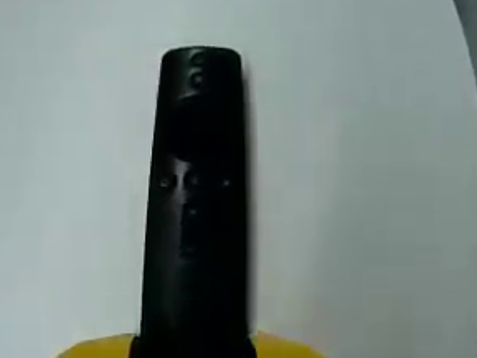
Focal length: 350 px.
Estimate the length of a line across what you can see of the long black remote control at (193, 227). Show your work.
Physical size ≈ 3.5 cm
Opposite edges: (147, 224), (246, 232)
Size in the image = √((246 − 147)² + (232 − 224)²) = 99 px
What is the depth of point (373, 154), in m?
0.146
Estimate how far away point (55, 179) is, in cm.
14.7
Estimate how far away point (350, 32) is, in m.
0.173
